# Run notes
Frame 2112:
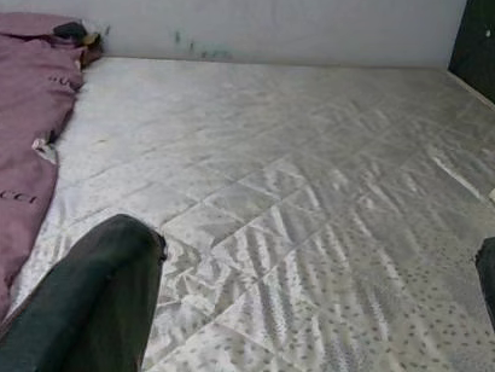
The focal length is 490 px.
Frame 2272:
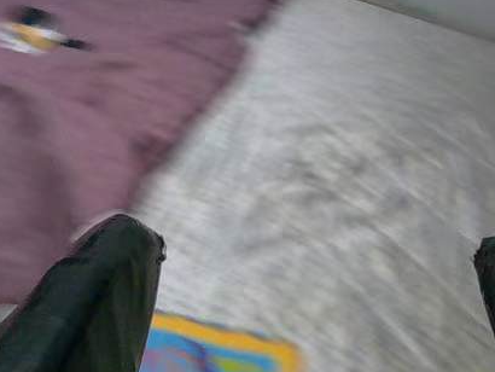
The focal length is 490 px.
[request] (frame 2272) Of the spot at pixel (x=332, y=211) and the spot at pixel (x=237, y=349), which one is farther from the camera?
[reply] spot at pixel (x=332, y=211)
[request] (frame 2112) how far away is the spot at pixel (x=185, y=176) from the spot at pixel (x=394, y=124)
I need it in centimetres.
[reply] 55.7
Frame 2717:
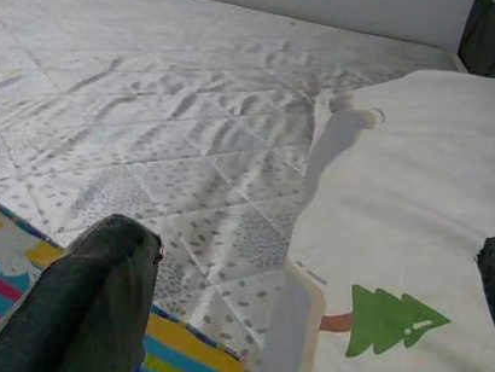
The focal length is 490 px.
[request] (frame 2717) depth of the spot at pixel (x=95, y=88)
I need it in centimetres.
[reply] 72.7
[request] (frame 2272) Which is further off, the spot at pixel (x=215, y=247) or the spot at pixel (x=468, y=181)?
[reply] spot at pixel (x=468, y=181)
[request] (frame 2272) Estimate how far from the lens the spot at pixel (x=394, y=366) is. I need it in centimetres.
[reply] 40.6
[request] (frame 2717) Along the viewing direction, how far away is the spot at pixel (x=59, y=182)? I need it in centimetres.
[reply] 50.1
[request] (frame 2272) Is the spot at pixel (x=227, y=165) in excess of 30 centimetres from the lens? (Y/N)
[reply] Y
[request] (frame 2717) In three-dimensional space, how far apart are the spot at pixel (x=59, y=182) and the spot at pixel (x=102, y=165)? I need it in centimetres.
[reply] 5.3
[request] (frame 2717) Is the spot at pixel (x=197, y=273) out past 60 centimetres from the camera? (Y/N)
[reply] N
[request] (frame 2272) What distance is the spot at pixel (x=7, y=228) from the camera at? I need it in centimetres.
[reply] 39.1
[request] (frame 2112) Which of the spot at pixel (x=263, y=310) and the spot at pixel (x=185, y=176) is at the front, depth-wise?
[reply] spot at pixel (x=263, y=310)
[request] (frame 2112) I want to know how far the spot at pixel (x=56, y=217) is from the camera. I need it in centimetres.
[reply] 78.6
